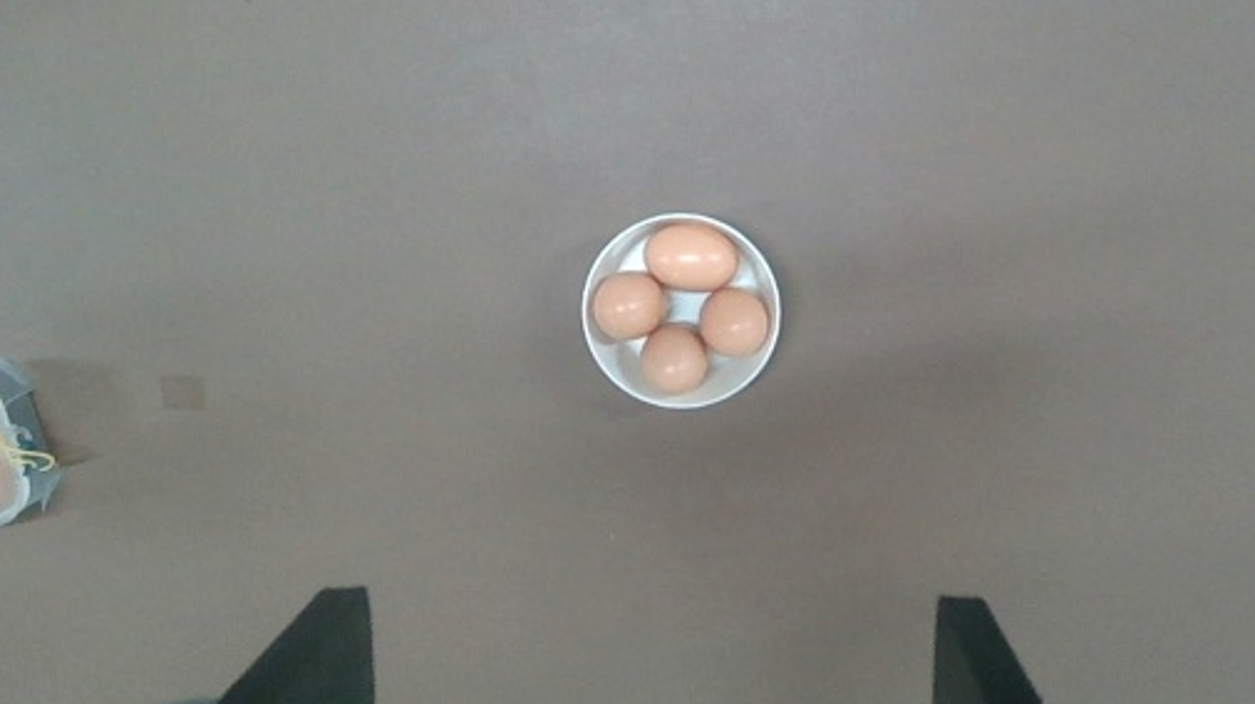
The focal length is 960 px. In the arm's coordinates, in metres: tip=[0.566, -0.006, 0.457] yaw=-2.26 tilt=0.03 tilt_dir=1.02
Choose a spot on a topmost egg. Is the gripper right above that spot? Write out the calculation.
Topmost egg: at (688, 256)
Spot straight below the gripper: (720, 282)
Error right in the image: about -0.018 m
Error up in the image: about 0.016 m
Image right, in the arm's axes = (cos(yaw), sin(yaw)) = (cos(-2.26), sin(-2.26)) = (-0.636, -0.772)
Image up, in the arm's axes = (-sin(yaw), cos(yaw)) = (0.772, -0.636)
Move = error right * image right + error up * image up = -0.018 * (-0.636, -0.772) + 0.016 * (0.772, -0.636) = (0.024, 0.004) m
Target = tip + move = (0.566, -0.006) + (0.024, 0.004) = (0.590, -0.002) m
Length of the move = sqrt(0.024^2 + 0.004^2) = 0.024 m
Lined up (within 0.02 m)? 0.024 >= 0.02, so no
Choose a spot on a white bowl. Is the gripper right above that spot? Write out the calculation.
White bowl: at (616, 360)
Spot straight below the gripper: (720, 282)
Error right in the image: about -0.064 m
Error up in the image: about -0.048 m
Image right, in the arm's axes = (cos(yaw), sin(yaw)) = (cos(-2.26), sin(-2.26)) = (-0.636, -0.772)
Image up, in the arm's axes = (-sin(yaw), cos(yaw)) = (0.772, -0.636)
Move = error right * image right + error up * image up = -0.064 * (-0.636, -0.772) + (-0.048) * (0.772, -0.636) = (0.004, 0.080) m
Target = tip + move = (0.566, -0.006) + (0.004, 0.080) = (0.570, 0.074) m
Length of the move = sqrt(0.004^2 + 0.080^2) = 0.080 m
Lined up (within 0.02 m)? 0.080 >= 0.02, so no
